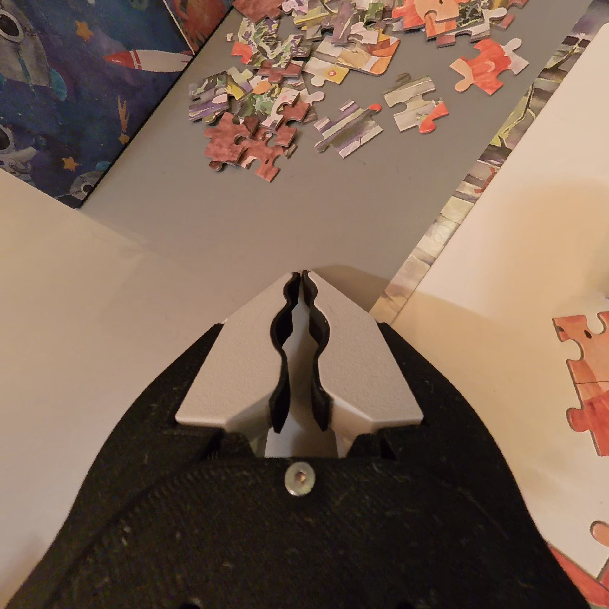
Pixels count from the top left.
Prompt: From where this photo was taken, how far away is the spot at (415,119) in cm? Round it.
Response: 16cm

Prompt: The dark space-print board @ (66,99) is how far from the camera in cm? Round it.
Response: 16cm

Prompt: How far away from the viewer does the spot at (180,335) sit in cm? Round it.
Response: 16cm

